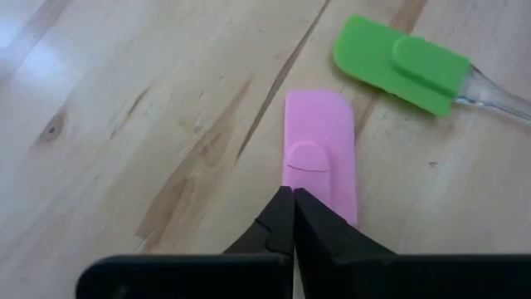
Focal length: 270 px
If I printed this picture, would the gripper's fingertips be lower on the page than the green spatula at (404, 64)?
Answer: Yes.
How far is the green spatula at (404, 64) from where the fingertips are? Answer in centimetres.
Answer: 7.8 cm from the fingertips.
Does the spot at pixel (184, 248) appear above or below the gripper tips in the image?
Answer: The spot at pixel (184, 248) appears below the gripper tips in the image.
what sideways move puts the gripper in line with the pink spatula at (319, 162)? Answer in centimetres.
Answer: 1.2 cm to the right or so.
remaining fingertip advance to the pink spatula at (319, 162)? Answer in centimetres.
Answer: I'd say 0.8 cm.
